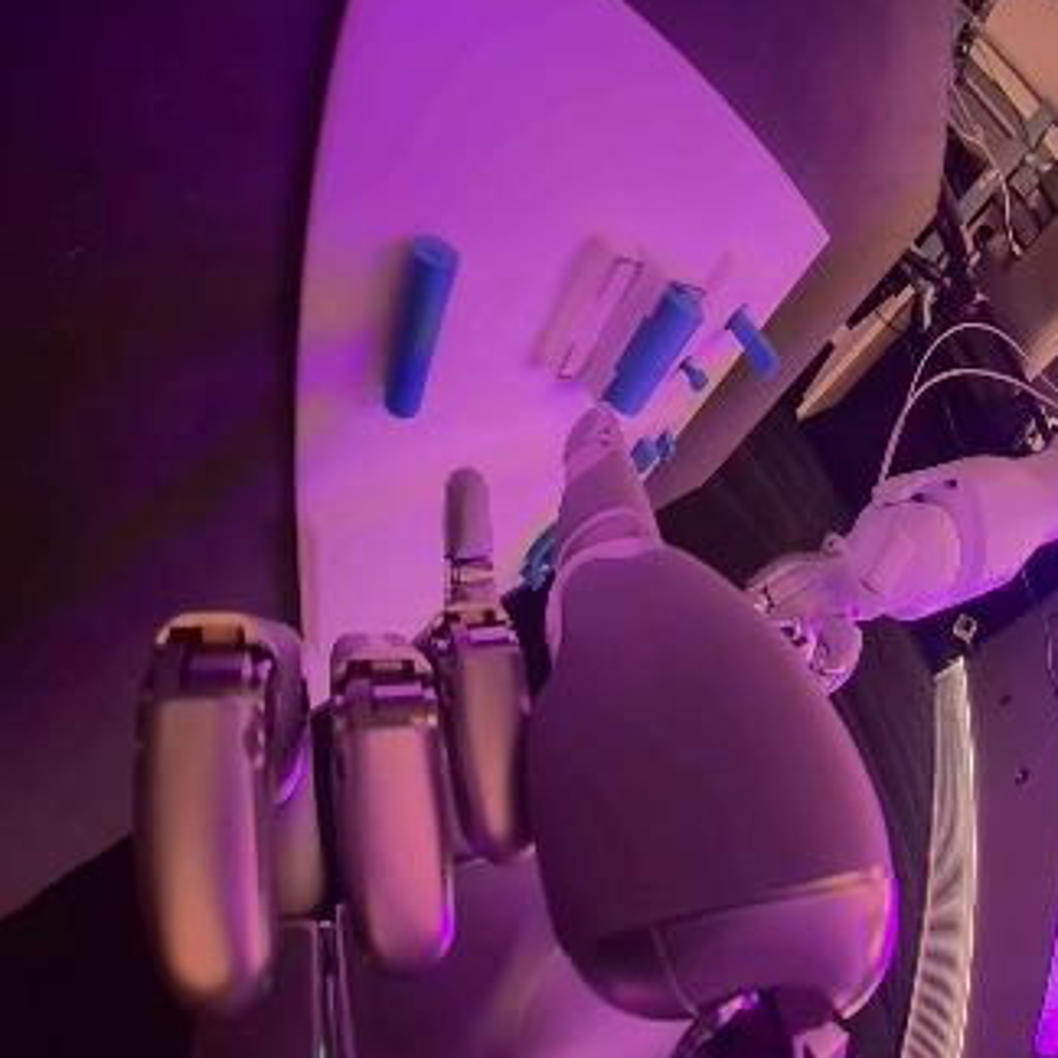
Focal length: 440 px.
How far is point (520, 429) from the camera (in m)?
0.231
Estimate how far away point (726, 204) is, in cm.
17.8
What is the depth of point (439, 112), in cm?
8.2
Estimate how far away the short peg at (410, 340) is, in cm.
11.8
